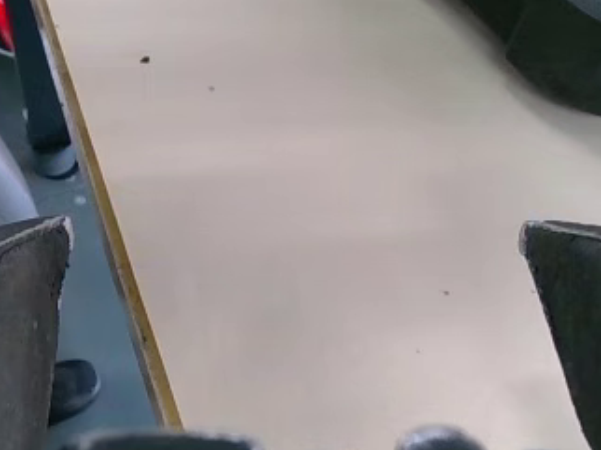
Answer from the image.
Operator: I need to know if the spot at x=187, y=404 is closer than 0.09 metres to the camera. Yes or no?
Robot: No
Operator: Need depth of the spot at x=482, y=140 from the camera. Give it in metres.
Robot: ~0.189 metres
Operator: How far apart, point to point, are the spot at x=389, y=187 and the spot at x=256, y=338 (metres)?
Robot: ~0.052 metres
